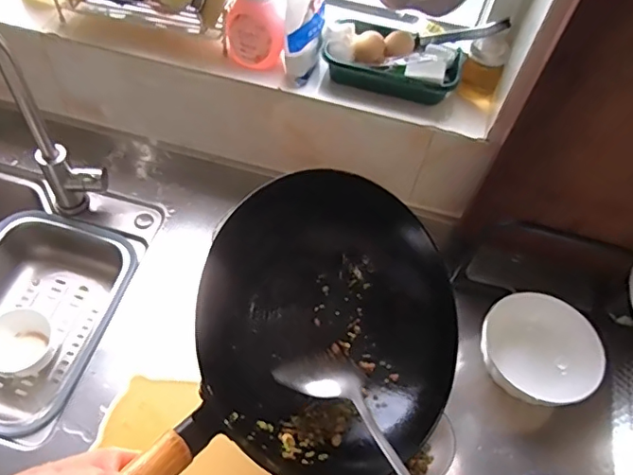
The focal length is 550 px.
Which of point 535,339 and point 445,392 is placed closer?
point 445,392

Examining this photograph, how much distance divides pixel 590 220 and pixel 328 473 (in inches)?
19.24

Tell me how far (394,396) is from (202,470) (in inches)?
10.09

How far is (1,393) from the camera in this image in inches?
31.81

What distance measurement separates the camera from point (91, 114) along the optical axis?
1.034m

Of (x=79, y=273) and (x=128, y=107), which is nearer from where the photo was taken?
(x=79, y=273)

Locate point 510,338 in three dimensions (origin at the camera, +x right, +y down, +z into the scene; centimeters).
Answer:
(28.7, 15.1, 81.7)

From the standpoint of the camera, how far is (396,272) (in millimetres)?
664

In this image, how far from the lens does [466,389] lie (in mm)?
799

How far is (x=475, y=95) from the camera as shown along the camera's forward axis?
0.809 meters

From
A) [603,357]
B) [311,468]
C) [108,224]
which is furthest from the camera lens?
[108,224]

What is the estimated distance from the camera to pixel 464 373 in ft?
2.675

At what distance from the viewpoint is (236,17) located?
755 mm

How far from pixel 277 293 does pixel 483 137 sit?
37.4 centimetres

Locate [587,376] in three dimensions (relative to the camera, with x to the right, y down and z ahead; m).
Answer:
(0.356, 0.183, 0.727)

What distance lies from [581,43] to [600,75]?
0.038 meters

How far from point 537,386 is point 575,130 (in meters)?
0.367

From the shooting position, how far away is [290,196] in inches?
22.37

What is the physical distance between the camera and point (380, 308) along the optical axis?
2.198ft

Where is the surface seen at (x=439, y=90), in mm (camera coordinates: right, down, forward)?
(164, -196, 753)

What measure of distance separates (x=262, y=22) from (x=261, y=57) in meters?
0.049

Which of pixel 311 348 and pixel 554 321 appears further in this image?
pixel 554 321

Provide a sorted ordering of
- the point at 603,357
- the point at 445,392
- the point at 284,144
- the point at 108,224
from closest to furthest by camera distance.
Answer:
the point at 445,392 < the point at 603,357 < the point at 108,224 < the point at 284,144
